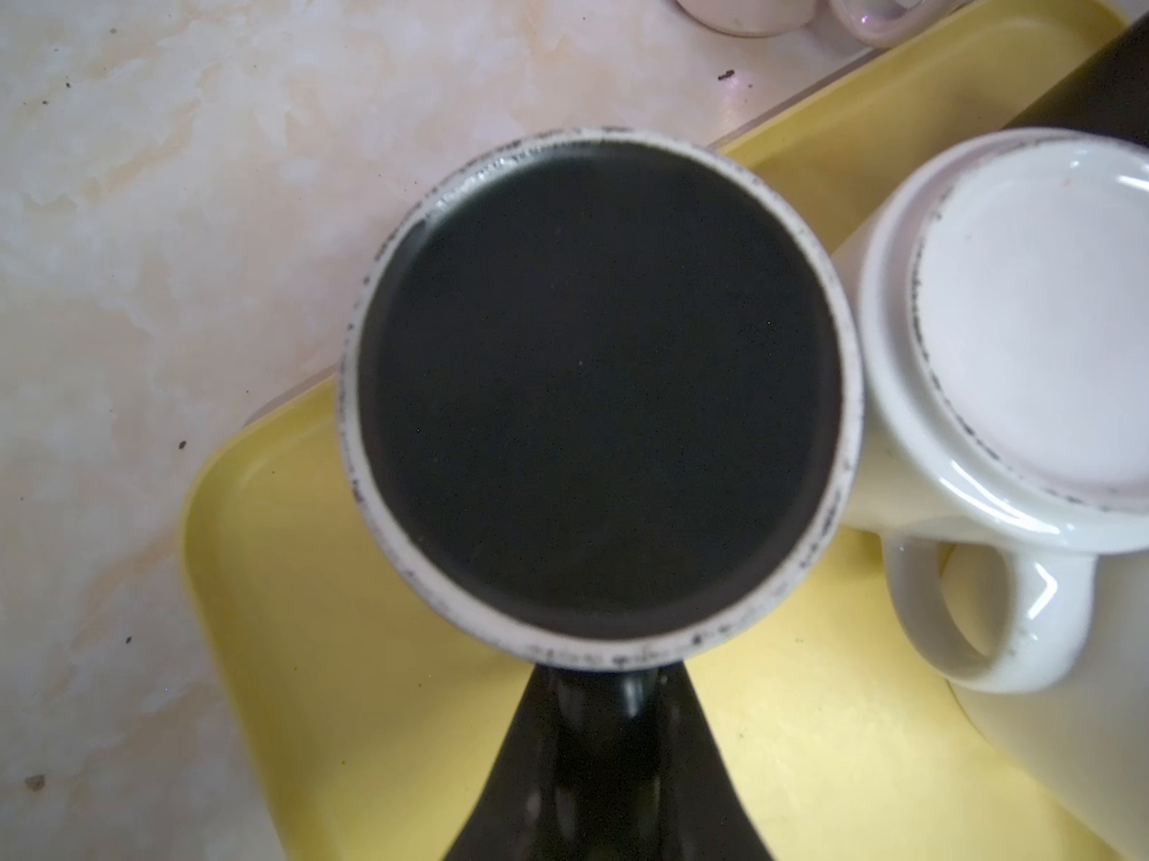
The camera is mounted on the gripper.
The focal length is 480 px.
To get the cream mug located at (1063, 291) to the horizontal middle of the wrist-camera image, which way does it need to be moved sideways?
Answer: left
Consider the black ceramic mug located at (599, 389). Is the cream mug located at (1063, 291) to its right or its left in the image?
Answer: right
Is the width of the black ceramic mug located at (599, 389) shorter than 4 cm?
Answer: no
